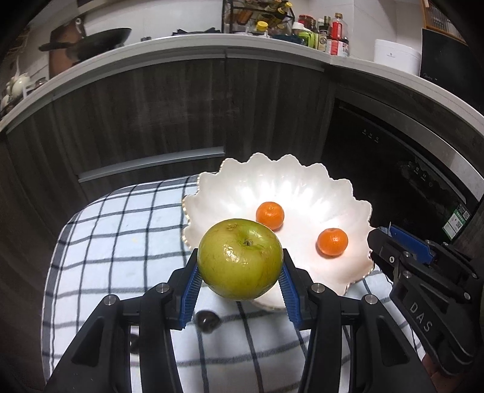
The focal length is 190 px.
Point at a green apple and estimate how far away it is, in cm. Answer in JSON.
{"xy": [239, 257], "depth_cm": 8.3}
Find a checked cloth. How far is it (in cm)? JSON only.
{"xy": [121, 246], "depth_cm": 25.8}
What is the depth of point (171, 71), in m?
0.404
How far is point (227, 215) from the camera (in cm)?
31.1
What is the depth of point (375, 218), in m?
0.498
